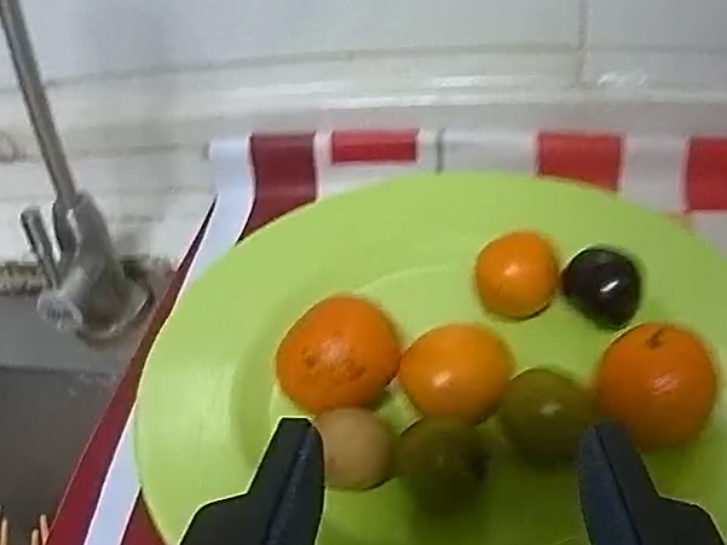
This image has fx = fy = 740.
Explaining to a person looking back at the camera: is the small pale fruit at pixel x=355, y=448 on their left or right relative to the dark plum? Right
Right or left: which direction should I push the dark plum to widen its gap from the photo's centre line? Right
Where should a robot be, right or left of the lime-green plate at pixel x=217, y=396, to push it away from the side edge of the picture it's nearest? Left
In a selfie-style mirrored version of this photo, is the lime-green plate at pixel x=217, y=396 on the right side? Yes
